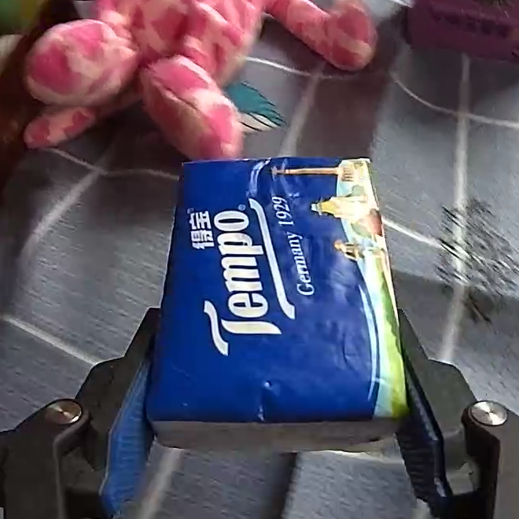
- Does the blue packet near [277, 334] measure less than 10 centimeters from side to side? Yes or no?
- Yes.
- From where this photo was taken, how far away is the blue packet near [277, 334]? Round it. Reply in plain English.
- The z-distance from the camera to the blue packet near [277, 334] is 9 centimeters.
